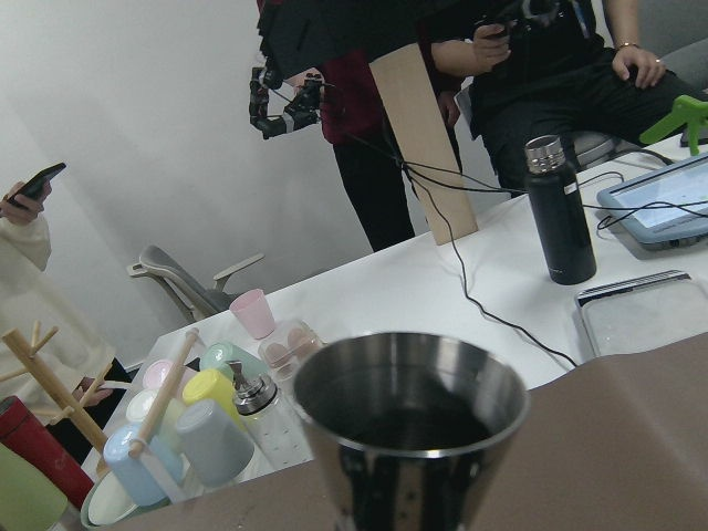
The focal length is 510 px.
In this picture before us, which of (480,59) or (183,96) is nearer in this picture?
(480,59)

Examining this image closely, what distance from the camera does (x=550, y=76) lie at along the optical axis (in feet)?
4.298

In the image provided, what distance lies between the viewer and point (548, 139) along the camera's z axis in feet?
2.396

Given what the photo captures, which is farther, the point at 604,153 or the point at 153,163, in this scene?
the point at 153,163

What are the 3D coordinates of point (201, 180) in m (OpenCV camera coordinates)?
(-0.683, -0.393, 2.302)

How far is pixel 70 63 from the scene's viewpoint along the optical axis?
2.063 metres

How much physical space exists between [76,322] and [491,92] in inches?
45.65

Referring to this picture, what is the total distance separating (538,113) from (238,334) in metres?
0.896

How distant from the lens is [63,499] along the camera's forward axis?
684 millimetres

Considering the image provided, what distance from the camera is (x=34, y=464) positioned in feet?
2.247

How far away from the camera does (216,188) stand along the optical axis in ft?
7.617

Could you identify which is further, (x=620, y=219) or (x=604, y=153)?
(x=604, y=153)

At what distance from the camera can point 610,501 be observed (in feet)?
1.258

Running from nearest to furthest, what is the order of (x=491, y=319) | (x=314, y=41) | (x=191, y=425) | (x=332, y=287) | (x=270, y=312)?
(x=191, y=425) → (x=491, y=319) → (x=314, y=41) → (x=270, y=312) → (x=332, y=287)

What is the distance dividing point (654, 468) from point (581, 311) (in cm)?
33.1

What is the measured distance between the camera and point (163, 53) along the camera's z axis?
6.809 ft

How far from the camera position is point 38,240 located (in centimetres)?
110.6

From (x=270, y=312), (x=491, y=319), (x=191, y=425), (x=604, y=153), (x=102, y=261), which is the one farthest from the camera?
(x=102, y=261)

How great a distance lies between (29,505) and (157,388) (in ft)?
0.668

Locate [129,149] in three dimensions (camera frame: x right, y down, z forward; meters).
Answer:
(-0.971, -0.513, 2.224)

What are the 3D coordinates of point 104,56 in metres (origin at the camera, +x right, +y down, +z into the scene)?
(-1.005, -0.852, 2.064)

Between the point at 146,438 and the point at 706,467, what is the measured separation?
54.1 cm

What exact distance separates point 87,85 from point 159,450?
6.505 feet
